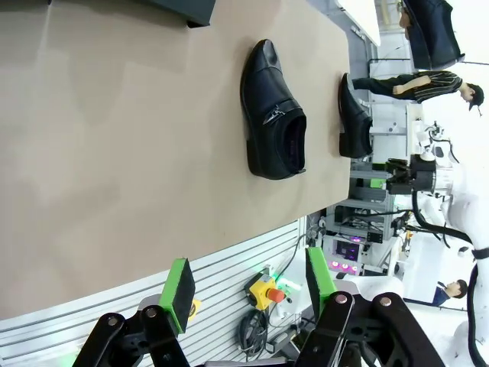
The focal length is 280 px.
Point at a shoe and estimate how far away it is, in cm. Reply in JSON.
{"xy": [276, 118], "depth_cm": 46.8}
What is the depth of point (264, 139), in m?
0.486
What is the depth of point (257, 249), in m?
0.810
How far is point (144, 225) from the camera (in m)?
0.383
